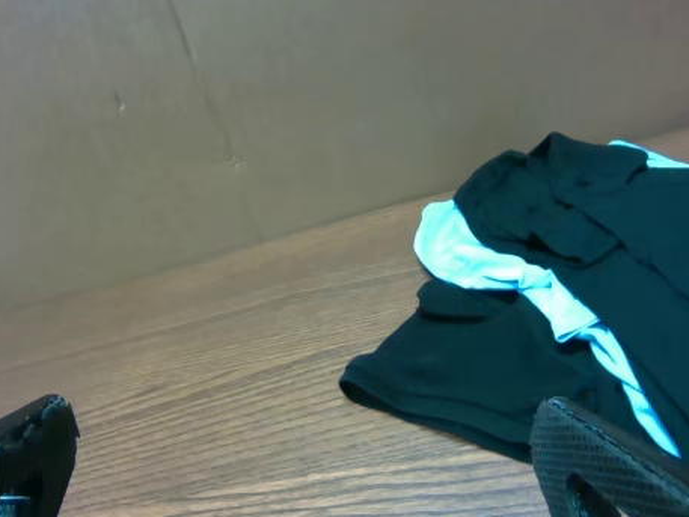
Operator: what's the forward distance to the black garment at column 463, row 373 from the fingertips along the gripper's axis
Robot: About 193 mm.
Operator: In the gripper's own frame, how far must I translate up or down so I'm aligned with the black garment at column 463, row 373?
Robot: 146 mm down.
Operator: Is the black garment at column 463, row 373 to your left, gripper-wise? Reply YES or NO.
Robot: NO.
